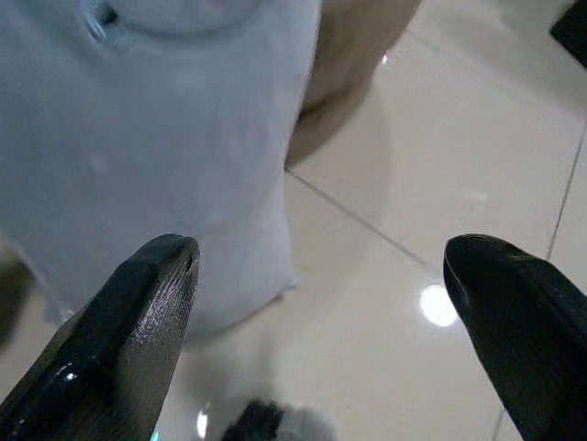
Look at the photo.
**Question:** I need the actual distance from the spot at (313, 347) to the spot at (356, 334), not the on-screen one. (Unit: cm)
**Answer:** 7.1 centimeters

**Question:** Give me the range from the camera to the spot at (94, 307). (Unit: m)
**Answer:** 0.066 meters

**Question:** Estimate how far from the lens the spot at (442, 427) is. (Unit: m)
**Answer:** 0.531 meters

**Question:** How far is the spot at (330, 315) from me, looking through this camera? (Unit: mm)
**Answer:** 573 millimeters

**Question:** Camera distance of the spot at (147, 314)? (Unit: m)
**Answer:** 0.067 meters

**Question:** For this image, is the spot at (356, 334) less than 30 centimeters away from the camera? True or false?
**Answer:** false

